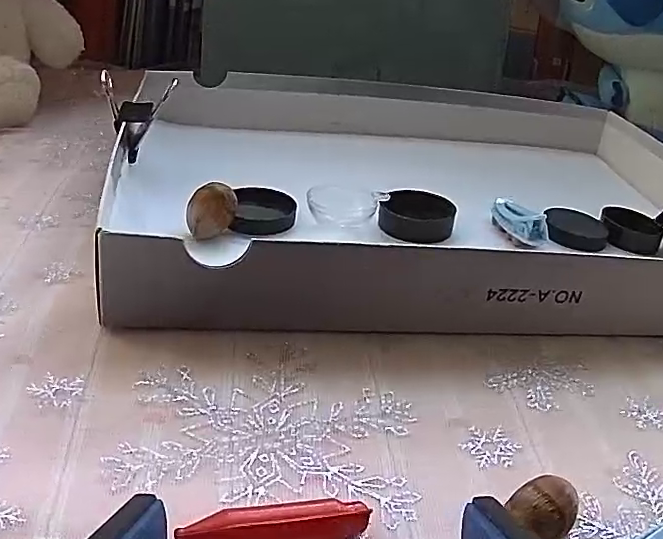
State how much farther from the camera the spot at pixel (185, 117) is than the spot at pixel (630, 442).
21.1 centimetres
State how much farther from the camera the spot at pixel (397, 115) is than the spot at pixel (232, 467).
26.1 centimetres
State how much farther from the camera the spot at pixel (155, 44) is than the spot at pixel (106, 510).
37.5 centimetres
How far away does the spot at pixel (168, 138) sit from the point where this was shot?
39.8 centimetres
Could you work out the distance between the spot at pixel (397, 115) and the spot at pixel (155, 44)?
21.3 centimetres
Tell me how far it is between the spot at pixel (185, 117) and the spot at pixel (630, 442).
31.2 centimetres
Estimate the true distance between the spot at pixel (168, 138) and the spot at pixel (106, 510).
26.7 centimetres
